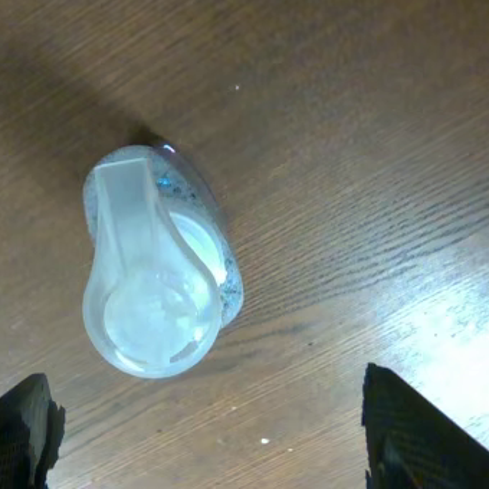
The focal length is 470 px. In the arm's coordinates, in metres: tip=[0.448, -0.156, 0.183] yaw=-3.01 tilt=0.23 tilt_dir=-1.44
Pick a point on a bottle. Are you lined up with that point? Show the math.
Bottle: pixel (166, 288)
Going straight down, the gripper lands at: (188, 347)
Gap right in the picture ≈ -0.005 m
Gap up in the picture ≈ 0.016 m
Picture right, in the arm's axes = (cos(yaw), sin(yaw)) = (cos(-3.01), sin(-3.01)) = (-0.991, -0.131)
Picture up, in the arm's axes = (-sin(yaw), cos(yaw)) = (0.131, -0.991)
Move = gap right * picture right + gap up * picture up = -0.005 * (-0.991, -0.131) + 0.016 * (0.131, -0.991) = (0.007, -0.015) m
Goal = tip + move = (0.448, -0.156) + (0.007, -0.015) = (0.455, -0.171) m
Distance to move = sqrt(0.007^2 + (-0.015)^2) = 0.017 m
Lined up (within 0.02 m)? 0.017 < 0.02, so yes
